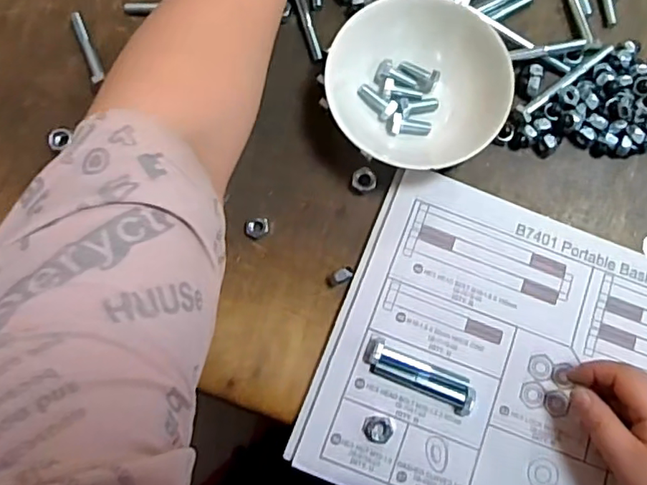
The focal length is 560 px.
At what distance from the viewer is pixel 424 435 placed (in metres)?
0.396

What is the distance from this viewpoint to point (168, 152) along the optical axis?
10.91 inches

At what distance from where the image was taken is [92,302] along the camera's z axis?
0.720ft

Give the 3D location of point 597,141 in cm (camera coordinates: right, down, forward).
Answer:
(21.6, -7.9, 40.9)

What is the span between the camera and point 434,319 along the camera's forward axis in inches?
15.97

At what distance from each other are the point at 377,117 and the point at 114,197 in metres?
0.231

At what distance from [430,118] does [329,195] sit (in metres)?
0.099

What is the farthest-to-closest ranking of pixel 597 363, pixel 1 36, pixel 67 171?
pixel 1 36 → pixel 597 363 → pixel 67 171

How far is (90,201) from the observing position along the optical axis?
0.812ft

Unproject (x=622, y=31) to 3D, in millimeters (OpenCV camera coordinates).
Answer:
(256, -180, 431)

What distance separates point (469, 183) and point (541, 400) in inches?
6.47

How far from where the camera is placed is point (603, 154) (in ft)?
1.375

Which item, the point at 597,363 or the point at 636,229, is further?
the point at 636,229

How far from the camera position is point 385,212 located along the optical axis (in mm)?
419

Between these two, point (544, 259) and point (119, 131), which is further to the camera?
point (544, 259)

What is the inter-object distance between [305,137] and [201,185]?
17.1cm

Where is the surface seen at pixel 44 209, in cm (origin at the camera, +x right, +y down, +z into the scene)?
(-11.6, -1.6, 25.6)

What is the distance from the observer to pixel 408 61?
425mm

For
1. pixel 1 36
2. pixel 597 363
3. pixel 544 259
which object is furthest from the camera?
pixel 1 36

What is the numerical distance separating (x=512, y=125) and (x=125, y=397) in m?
0.332

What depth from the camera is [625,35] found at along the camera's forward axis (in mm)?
431

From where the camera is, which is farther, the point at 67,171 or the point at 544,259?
the point at 544,259

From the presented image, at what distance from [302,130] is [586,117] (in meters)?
0.226
